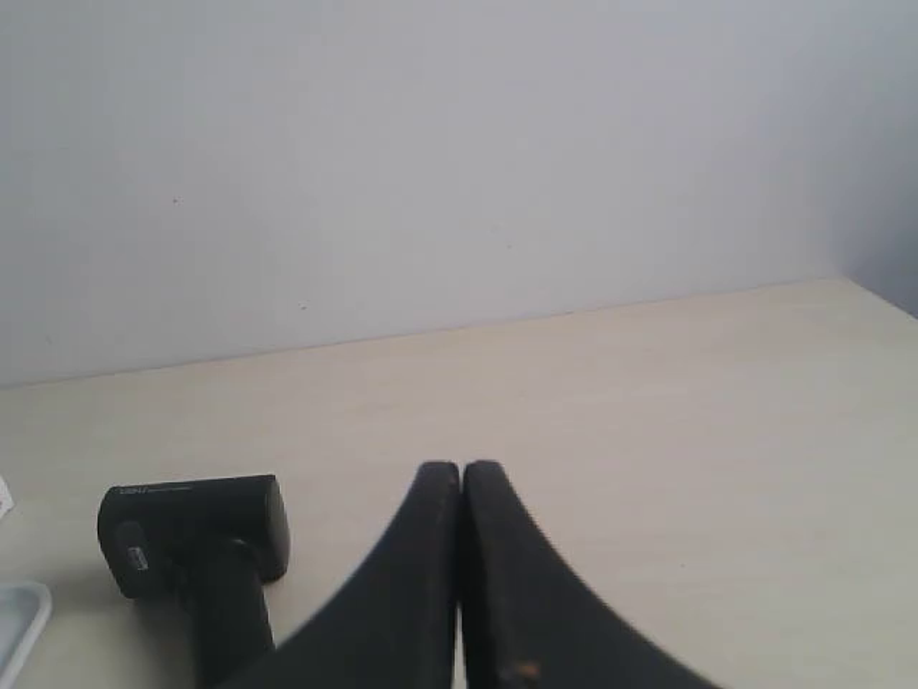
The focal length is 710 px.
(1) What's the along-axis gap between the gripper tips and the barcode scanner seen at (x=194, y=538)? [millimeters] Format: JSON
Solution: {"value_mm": 224}
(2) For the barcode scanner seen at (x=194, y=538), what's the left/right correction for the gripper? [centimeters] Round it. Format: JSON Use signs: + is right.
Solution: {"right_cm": -14}
